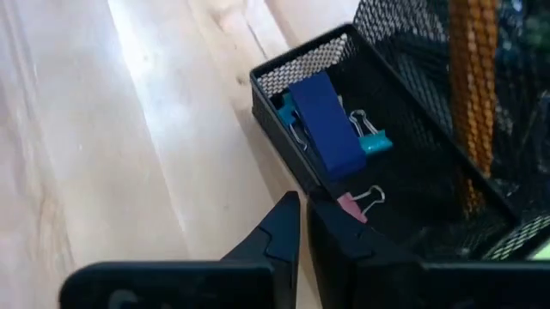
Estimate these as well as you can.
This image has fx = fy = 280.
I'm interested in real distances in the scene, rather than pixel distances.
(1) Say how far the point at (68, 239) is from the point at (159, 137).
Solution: 5.9cm.
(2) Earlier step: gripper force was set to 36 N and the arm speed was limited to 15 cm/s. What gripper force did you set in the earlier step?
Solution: 36 N
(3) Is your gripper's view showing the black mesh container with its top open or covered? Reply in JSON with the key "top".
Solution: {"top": "open"}
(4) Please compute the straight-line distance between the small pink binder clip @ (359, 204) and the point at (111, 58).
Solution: 15.0cm.
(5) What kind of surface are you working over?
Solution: A light wooden surface
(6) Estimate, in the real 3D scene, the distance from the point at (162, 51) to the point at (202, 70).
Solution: 2.6cm.
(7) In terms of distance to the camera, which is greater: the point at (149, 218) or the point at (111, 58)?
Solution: The point at (111, 58).
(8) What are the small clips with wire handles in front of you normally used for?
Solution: Holding papers together
